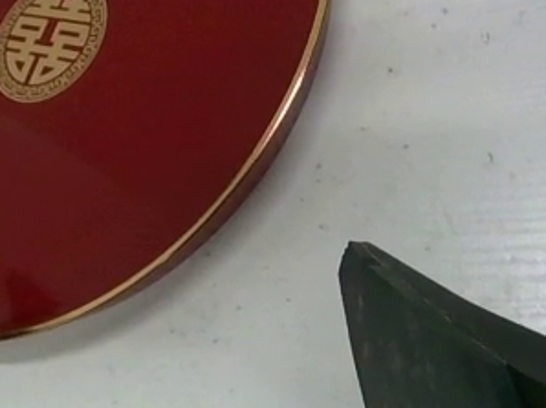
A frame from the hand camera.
Point (83,236) is at a depth of 11.5 inches.
From where the picture was taken, point (449,15) is about 10.5 inches away.
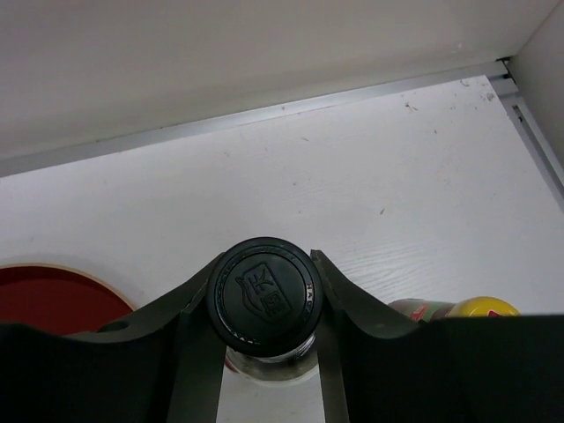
Point (288,16) is at a depth of 12.2 inches.
From where the picture was taken, point (328,18) is about 12.7 inches away.
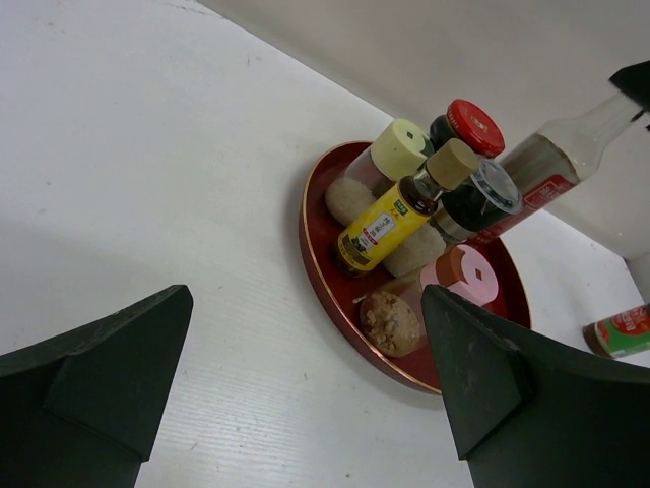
Point (219,254) is at a depth of 12.4 inches.
From where the picture was taken, point (321,122) is about 19.2 inches away.
